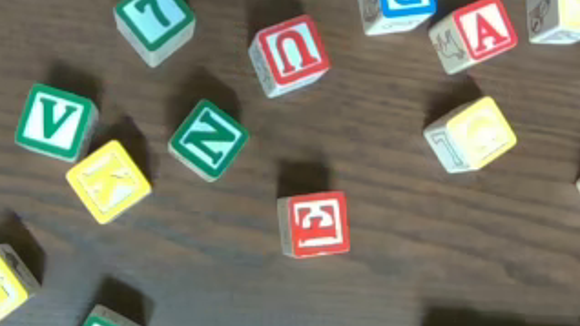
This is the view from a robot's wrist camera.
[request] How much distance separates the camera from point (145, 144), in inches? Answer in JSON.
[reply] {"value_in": 12.3}
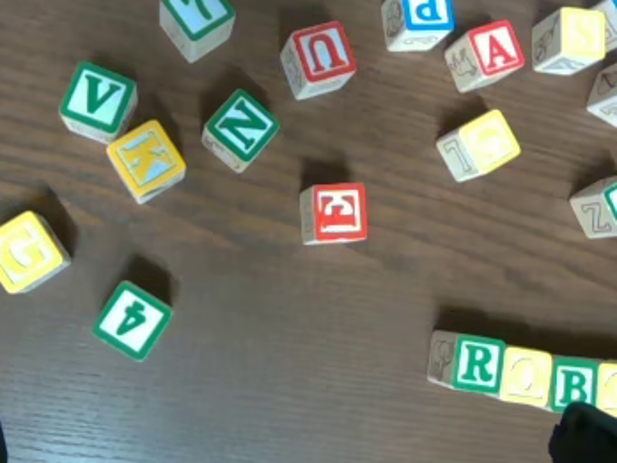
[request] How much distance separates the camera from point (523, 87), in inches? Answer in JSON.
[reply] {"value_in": 15.0}
